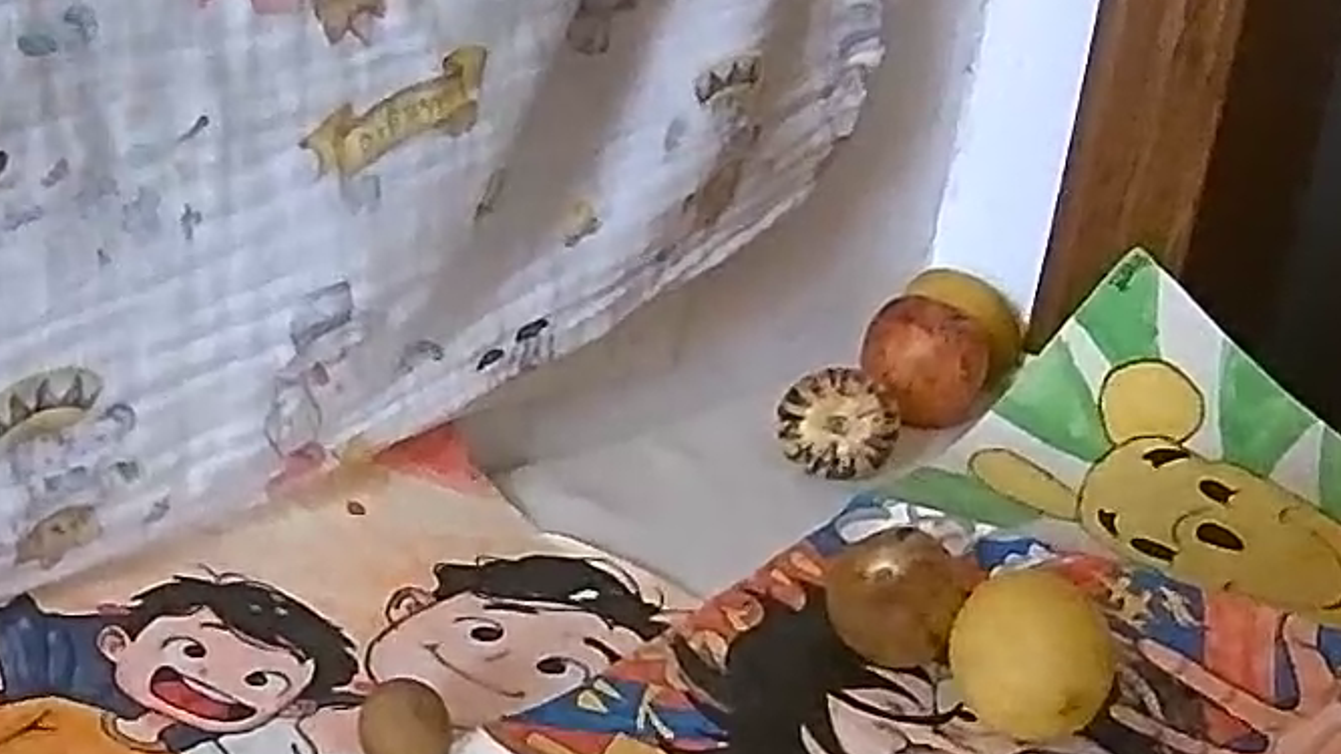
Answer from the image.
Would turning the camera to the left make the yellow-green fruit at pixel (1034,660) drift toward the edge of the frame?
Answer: Yes.
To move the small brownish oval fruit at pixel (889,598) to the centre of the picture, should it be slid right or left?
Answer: Left.
